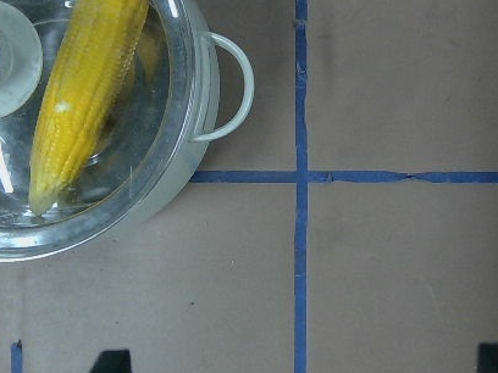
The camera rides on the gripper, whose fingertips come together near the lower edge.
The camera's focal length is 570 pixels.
- Left of the end effector or right of it, where's the corn @ (94, 59)?
A. right
B. left
- B. left
- Estimate the camera's range to the corn @ (94, 59).
A. 396 millimetres
B. 759 millimetres
C. 1453 millimetres
- A. 396 millimetres
- In the end effector's frame, what's the up/down move from the current aim to the corn @ (94, 59)?
A. up by 97 millimetres
B. down by 97 millimetres
- A. up by 97 millimetres
